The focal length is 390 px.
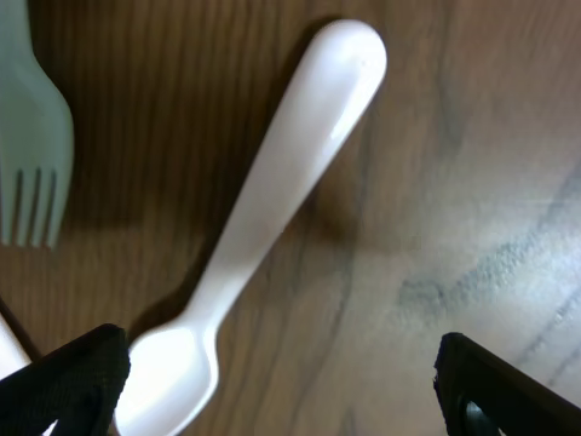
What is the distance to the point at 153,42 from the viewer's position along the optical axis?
115mm

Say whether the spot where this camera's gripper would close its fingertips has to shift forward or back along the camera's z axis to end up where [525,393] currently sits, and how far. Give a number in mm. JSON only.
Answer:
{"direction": "back", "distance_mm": 28}

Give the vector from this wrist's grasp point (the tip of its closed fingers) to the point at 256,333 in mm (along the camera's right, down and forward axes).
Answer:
(-10, 7, 45)

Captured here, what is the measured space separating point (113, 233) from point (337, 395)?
0.326ft

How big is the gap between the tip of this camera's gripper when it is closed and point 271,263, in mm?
42

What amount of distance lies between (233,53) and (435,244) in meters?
0.085

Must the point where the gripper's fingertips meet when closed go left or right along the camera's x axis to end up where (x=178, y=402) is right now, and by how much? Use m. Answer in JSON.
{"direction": "left", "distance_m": 0.040}

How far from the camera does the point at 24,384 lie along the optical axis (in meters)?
0.066

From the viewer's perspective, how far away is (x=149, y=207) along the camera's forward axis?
129mm

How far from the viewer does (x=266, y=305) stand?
137mm

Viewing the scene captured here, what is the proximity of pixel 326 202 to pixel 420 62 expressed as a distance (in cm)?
4.9

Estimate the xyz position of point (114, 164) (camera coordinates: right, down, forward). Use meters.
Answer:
(-0.057, -0.018, 0.126)

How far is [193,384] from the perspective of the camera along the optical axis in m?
0.145

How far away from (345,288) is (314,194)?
34 mm

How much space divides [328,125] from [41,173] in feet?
0.314

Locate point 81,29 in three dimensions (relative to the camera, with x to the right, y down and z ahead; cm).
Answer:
(-6.3, -5.7, 11.5)

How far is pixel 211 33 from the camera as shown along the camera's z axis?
0.371ft

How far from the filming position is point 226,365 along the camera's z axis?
145mm

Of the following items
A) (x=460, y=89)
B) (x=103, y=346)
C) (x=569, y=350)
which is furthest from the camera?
(x=569, y=350)

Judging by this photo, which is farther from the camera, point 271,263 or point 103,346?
point 271,263

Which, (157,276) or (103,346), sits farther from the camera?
(157,276)

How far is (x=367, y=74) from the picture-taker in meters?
0.110

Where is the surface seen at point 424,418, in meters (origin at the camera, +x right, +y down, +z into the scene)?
(0.049, 0.074, 0.145)

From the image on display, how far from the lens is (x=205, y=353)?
0.142m

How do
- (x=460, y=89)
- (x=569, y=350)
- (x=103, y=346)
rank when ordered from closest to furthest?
(x=103, y=346)
(x=460, y=89)
(x=569, y=350)

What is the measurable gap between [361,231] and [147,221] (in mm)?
71

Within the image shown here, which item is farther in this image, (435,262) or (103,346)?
(435,262)
